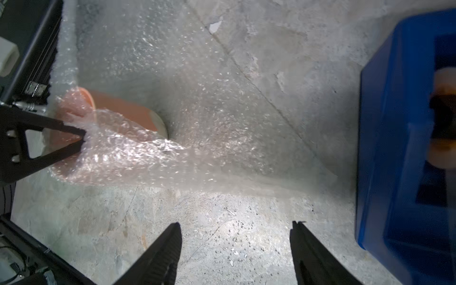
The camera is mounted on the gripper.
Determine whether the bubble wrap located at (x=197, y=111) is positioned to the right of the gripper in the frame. no
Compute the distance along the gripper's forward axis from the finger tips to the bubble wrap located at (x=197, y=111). 15 cm
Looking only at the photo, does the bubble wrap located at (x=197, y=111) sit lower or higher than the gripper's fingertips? higher
